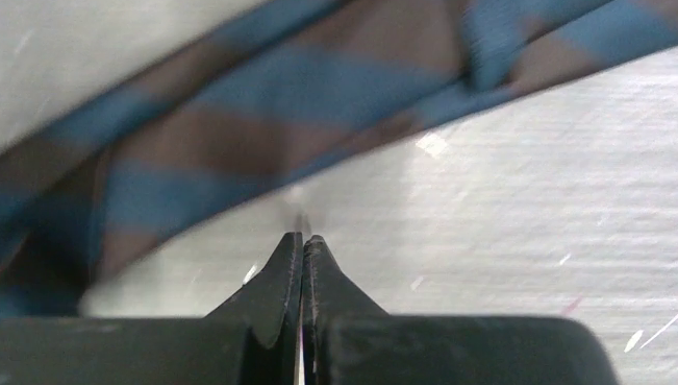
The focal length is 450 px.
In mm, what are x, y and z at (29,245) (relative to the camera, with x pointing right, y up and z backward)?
(-101, -17, -140)

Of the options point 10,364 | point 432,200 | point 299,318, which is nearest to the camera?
point 10,364

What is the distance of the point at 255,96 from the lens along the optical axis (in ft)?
0.440

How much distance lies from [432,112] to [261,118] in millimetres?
54

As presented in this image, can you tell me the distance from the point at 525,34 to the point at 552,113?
2.9 cm

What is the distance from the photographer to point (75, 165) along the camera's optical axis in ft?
0.446

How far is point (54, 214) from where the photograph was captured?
139mm

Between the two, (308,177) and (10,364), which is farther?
(308,177)

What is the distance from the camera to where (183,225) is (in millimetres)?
147

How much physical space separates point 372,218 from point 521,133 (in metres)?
0.057

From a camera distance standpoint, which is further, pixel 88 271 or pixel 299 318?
pixel 88 271

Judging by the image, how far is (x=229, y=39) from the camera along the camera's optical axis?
0.427ft

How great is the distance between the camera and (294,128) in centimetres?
13.9

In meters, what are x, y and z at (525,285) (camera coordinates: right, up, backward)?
(0.070, -0.035, -0.175)

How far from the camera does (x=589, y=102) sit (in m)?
0.154

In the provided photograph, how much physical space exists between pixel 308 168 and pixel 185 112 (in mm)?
42

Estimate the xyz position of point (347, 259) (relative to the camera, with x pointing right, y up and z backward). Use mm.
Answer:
(3, -24, -162)

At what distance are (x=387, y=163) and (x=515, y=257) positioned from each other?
62 millimetres

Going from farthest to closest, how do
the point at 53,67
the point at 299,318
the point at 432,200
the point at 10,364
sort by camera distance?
the point at 432,200, the point at 53,67, the point at 299,318, the point at 10,364

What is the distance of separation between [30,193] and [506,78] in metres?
0.156

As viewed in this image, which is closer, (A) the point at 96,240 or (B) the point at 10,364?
(B) the point at 10,364

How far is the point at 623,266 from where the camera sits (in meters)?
0.178

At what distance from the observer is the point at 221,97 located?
0.134 metres
